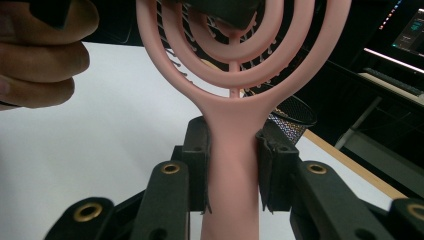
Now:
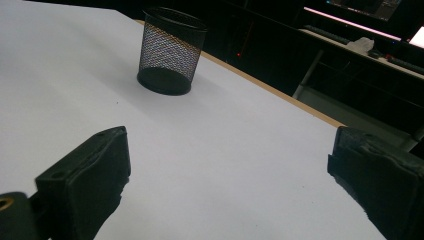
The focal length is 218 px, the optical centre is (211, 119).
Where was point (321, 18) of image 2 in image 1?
[384, 62]
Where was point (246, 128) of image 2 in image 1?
out of view
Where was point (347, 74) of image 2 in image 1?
[409, 125]
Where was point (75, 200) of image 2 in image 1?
on the gripper
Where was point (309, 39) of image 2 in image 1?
[374, 88]
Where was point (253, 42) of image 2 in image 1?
hidden
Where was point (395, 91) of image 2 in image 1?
out of view
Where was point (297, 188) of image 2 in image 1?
out of view
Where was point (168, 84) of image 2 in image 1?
hidden
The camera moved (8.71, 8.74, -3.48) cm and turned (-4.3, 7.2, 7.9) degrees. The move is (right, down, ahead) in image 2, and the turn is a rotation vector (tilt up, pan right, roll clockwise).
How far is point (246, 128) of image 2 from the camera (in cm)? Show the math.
Same point in image 1: out of view, so can't triangulate
Depth by eye ~ 29.9 cm
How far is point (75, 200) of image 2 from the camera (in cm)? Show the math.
Same point in image 1: it moves with the camera, so can't triangulate
Depth by eye ~ 5.6 cm
